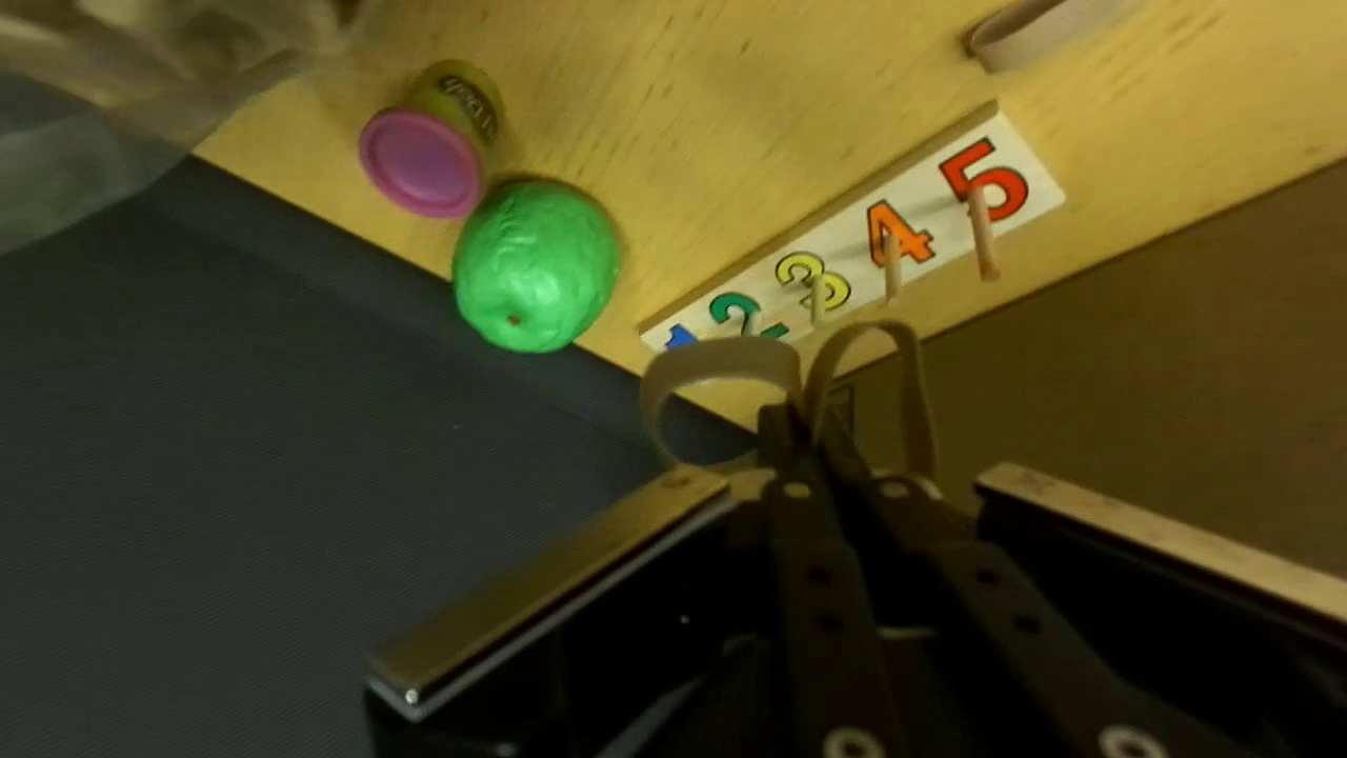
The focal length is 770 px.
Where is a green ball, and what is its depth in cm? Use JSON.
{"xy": [535, 254], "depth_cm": 33.2}
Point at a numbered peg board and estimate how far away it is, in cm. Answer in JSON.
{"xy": [905, 203], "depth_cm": 32.8}
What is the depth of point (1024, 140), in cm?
30.3
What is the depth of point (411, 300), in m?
0.449
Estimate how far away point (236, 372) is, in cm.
41.7
